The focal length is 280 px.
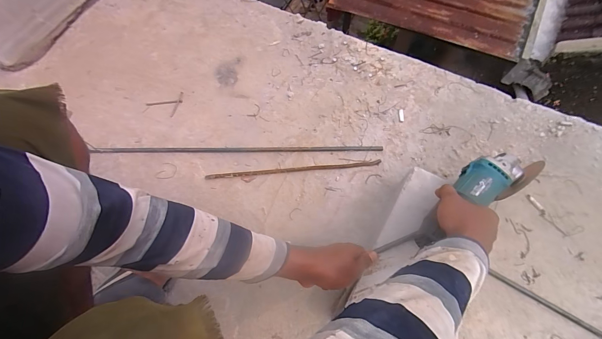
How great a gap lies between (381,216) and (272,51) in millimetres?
574

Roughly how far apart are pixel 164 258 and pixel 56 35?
3.209 feet

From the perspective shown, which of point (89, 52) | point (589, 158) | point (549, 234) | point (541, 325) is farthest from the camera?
point (89, 52)

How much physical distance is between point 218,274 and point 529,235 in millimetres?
646

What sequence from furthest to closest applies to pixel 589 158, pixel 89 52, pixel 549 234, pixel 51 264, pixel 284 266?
pixel 89 52, pixel 589 158, pixel 549 234, pixel 284 266, pixel 51 264

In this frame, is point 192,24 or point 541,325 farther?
point 192,24

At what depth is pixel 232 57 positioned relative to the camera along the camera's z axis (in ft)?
2.722

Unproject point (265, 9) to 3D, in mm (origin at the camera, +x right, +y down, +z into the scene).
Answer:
(-116, -520, 906)

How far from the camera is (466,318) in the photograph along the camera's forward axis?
54.2 cm

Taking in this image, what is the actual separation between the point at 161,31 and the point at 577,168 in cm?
119.8

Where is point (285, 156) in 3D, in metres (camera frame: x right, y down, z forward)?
(-0.040, -0.033, 0.696)

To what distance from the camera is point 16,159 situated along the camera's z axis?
248 millimetres

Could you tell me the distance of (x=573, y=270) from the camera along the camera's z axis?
0.571 m

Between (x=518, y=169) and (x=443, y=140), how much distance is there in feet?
0.710

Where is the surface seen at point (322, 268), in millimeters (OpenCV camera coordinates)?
(32, 146, 413)

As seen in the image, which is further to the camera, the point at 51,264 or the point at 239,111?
the point at 239,111

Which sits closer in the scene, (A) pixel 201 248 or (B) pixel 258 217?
(A) pixel 201 248

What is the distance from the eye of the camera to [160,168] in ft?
2.264

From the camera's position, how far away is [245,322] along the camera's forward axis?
0.562 metres

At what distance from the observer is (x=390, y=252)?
0.499 m

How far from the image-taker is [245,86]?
786 millimetres

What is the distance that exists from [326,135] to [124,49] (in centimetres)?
69.2

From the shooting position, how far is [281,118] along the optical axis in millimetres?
743
